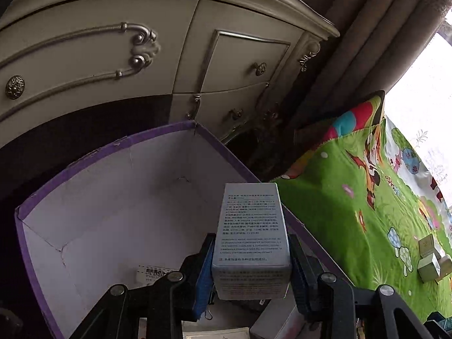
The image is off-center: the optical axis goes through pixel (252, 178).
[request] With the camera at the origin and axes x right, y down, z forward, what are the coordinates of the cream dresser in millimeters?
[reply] [-51, -197, 209]
